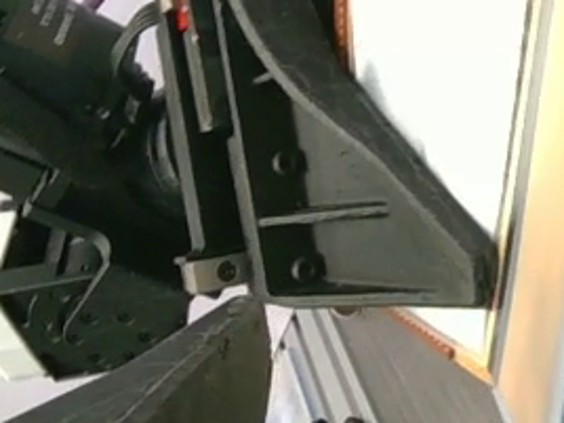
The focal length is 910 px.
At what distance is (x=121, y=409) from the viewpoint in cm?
10.1

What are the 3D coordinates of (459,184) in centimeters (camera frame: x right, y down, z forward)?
(4.0, -0.6, 20.0)

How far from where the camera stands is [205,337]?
12.7cm

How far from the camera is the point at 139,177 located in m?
0.344

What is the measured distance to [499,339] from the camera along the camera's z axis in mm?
178

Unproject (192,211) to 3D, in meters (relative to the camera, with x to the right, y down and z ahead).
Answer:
(-0.024, 0.000, 0.269)

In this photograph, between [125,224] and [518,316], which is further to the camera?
[125,224]

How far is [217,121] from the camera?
258 mm

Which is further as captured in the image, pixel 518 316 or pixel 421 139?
pixel 421 139

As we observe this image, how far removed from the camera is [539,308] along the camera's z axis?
155mm

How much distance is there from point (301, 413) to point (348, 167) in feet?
1.838

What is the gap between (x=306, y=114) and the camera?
9.89 inches

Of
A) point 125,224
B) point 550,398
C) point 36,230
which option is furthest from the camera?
point 36,230

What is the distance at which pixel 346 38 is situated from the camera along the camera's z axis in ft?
0.785

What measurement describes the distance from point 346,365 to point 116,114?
427mm

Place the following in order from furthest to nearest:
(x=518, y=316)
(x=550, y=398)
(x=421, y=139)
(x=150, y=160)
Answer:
1. (x=150, y=160)
2. (x=421, y=139)
3. (x=518, y=316)
4. (x=550, y=398)

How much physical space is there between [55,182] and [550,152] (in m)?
0.219

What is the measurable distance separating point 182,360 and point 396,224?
0.108m

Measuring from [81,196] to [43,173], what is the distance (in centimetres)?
1.8

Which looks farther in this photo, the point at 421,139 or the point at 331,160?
the point at 331,160

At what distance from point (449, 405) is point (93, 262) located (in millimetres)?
269

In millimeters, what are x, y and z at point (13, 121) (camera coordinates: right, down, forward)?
(-85, -30, 323)

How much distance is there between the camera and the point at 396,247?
218 millimetres
